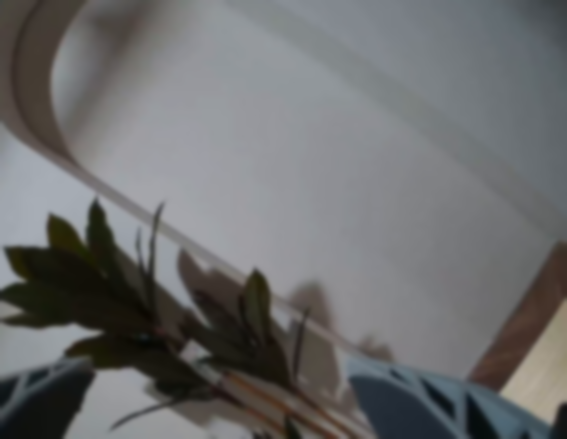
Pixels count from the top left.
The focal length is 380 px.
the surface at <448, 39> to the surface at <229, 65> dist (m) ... 0.7
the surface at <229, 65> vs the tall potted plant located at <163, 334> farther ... surface at <229, 65>
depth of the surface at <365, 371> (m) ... 0.1
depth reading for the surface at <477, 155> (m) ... 1.3
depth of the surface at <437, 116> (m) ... 1.3
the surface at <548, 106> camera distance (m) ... 1.3
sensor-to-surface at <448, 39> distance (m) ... 1.2
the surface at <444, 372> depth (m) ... 1.5
